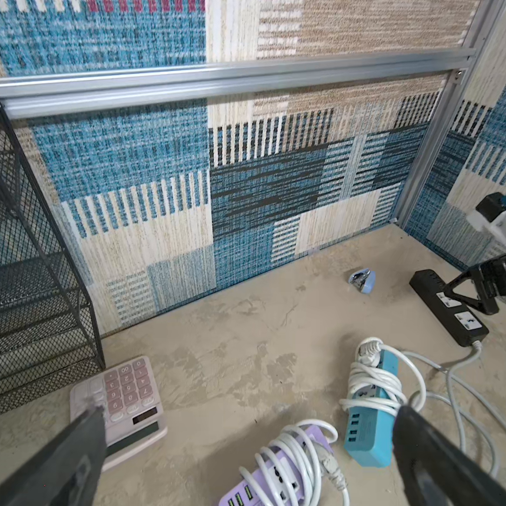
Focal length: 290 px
Input: sideways and vertical correction to aim the gripper at the purple strip located at x=254, y=492, in centimetres? Say it as you would aloud.
Output: Zero centimetres to the right, twenty-seven centimetres down.
Input: lateral delta fingertips to the pink calculator located at x=127, y=406
Use centimetres. Say it as you would aloud.
Output: Eighteen centimetres to the left.
Input: What's the forward offset of the blue strip located at x=371, y=429 from the fingertips along the tool axis, in centimetres? Say it as you would aloud.
Output: Seventeen centimetres.
Input: Could you tell me how far to the left or right the blue strip located at x=371, y=429 is from the fingers, in centimetres? Say it as you would aloud.
Output: Fifteen centimetres to the right.
Input: The pink calculator located at x=127, y=406: still ahead of the fingertips after they advance 52 centimetres in the direction they face?
Output: No.
